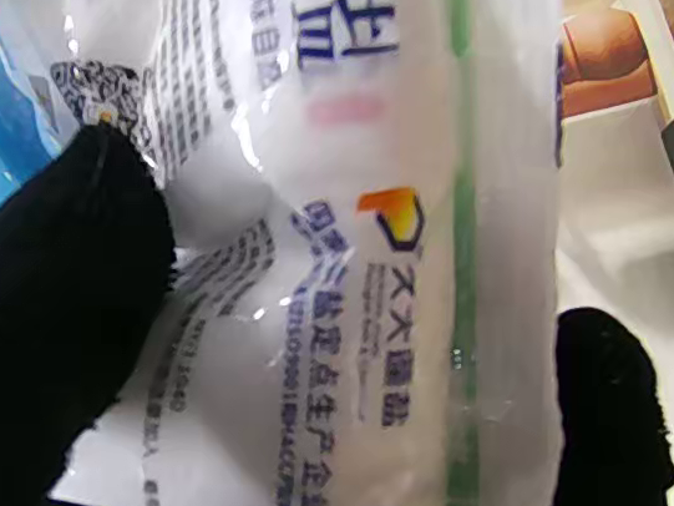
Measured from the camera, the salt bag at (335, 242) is 7.8 cm away.
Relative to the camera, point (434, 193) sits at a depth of 7.8 cm.
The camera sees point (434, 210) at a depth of 7.8 cm.
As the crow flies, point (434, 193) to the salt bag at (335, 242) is 1.1 cm.
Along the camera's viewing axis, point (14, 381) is 6.3 cm out.
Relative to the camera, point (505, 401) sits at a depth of 8.0 cm.
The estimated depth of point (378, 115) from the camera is 7.8 cm.
